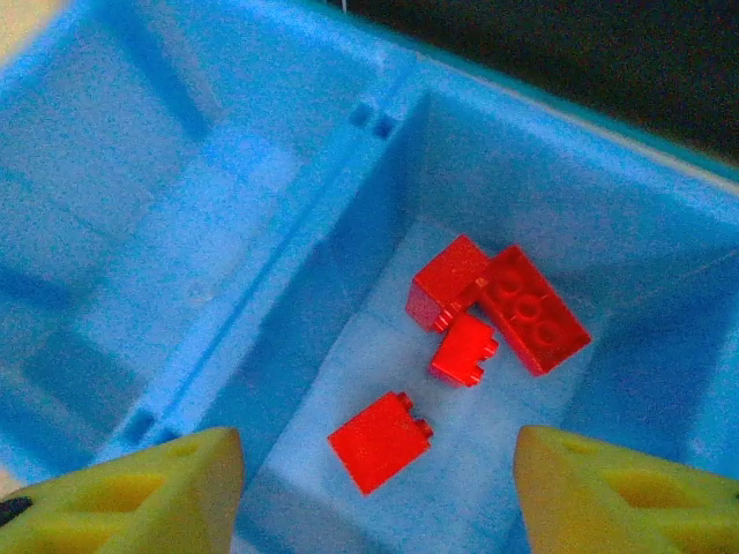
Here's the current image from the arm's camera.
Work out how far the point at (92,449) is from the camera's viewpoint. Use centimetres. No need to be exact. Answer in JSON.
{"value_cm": 24}
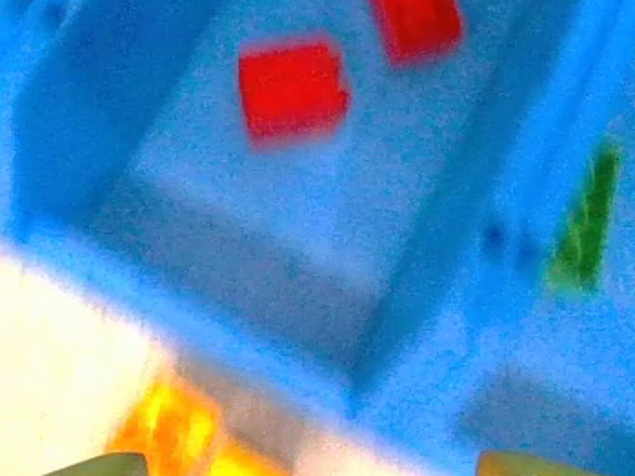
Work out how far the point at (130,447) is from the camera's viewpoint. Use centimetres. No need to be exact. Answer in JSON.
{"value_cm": 27}
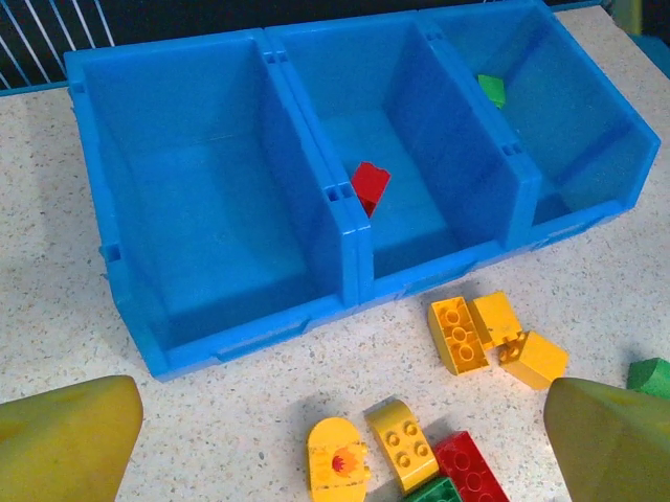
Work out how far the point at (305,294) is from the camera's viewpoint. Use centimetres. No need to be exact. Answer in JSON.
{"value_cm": 36}
